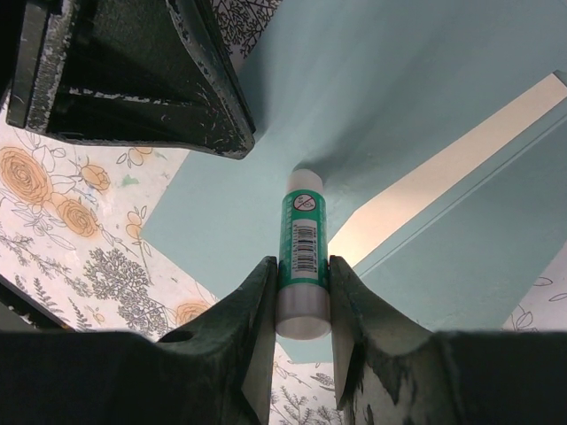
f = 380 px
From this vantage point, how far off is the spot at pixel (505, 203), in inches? About 6 in
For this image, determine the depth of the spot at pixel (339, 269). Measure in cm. About 12 cm
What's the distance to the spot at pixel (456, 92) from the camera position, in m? About 0.15 m
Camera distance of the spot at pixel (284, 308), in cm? About 13 cm
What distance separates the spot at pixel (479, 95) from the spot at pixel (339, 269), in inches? About 3 in
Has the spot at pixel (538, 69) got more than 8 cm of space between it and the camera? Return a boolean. True
